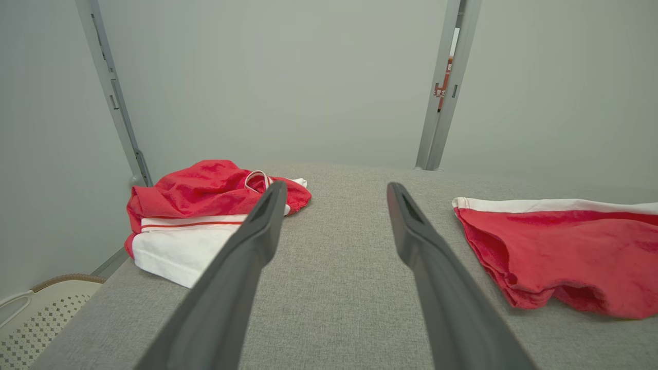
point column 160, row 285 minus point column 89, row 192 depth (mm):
-304
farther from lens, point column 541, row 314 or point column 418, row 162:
point column 418, row 162
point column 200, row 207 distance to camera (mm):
308
